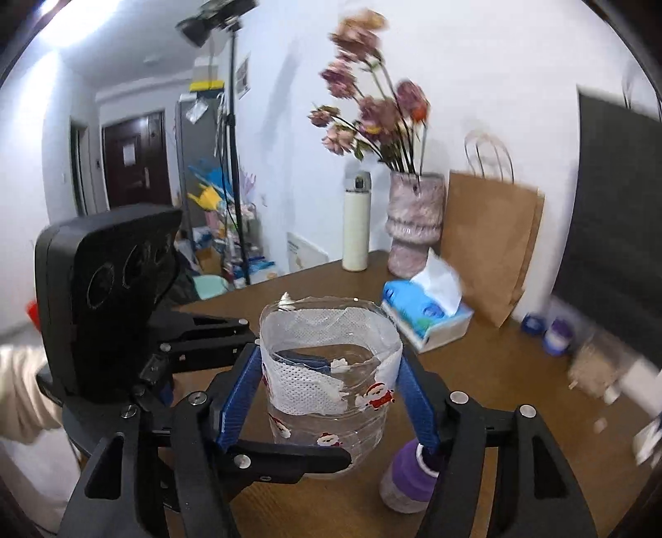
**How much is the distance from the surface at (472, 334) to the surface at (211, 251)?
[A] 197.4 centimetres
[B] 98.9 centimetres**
[A]

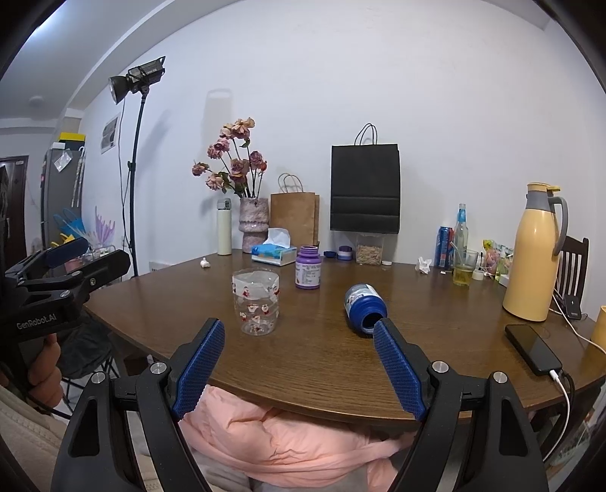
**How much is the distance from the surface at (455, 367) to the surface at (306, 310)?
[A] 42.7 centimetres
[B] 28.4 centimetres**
[B]

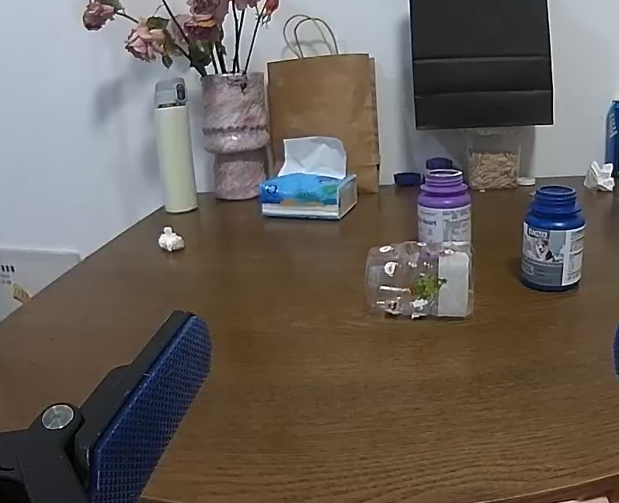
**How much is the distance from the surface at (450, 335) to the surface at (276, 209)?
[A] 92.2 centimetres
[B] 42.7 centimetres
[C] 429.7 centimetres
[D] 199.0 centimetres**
[B]

